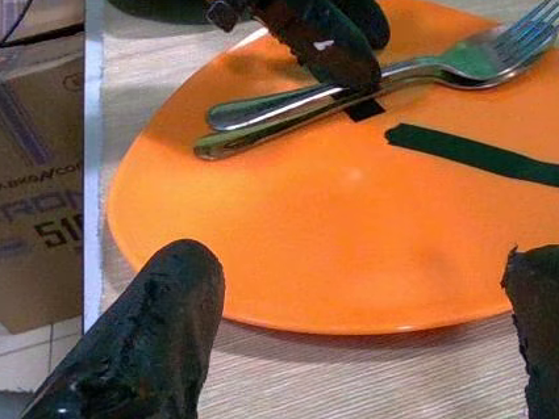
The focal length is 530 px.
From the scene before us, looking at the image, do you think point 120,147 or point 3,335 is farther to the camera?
point 3,335

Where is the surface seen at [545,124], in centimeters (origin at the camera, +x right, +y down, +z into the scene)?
(11.7, -3.8, 22.5)

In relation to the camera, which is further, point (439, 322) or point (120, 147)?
point (120, 147)

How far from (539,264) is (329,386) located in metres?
0.091

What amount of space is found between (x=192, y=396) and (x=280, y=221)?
13.5cm

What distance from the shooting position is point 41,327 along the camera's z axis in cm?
106.7

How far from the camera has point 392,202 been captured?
0.210m

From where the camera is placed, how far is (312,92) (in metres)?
0.257

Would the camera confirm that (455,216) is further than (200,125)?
No

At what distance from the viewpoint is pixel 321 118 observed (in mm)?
256

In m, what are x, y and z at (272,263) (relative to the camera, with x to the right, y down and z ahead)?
(-0.002, 0.020, 0.197)

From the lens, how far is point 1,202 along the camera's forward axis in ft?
2.804

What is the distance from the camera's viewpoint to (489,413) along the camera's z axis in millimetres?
147

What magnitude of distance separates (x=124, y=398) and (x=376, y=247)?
0.142m

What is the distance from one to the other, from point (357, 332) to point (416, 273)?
32mm

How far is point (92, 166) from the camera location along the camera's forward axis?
28.3cm

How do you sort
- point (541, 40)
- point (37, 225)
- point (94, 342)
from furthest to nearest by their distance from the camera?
point (37, 225)
point (541, 40)
point (94, 342)

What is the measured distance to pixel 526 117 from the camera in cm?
23.1

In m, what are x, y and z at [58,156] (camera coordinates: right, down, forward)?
(-0.322, -0.076, 0.808)

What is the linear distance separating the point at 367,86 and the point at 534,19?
0.304 feet

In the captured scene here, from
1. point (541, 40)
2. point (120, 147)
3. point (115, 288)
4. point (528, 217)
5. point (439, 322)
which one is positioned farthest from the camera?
point (120, 147)

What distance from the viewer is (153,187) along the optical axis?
236mm

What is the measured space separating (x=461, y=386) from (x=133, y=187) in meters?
0.156
